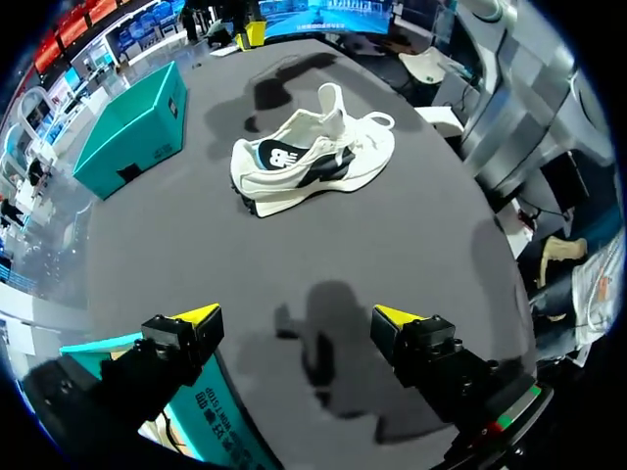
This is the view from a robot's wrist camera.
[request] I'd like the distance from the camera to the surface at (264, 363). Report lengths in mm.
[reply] 251 mm
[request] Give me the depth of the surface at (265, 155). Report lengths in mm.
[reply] 269 mm
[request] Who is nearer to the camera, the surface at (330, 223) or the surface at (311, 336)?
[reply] the surface at (311, 336)
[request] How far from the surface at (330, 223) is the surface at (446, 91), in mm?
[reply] 1241 mm
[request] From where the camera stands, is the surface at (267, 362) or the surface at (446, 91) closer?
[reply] the surface at (267, 362)
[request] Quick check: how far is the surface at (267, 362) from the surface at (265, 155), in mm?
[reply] 294 mm
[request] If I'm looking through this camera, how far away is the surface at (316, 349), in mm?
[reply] 258 mm
